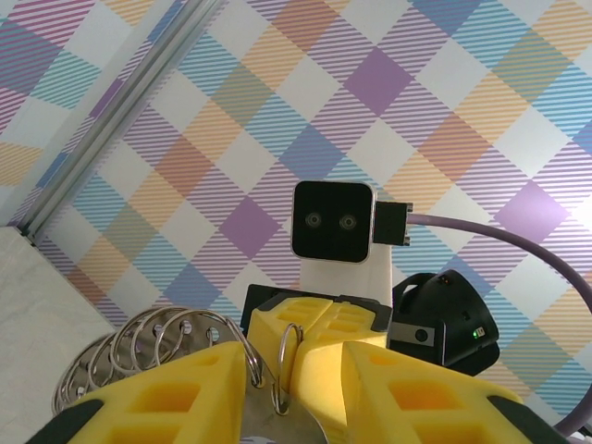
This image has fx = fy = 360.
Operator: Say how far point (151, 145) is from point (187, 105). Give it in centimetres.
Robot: 10.6 centimetres
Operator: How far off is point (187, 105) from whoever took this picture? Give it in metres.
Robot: 0.697 metres
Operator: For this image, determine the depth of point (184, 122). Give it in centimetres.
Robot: 70.0 centimetres
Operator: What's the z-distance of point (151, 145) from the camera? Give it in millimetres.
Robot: 712 millimetres
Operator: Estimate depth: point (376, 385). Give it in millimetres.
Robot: 68 millimetres
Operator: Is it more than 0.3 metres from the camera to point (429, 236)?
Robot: Yes
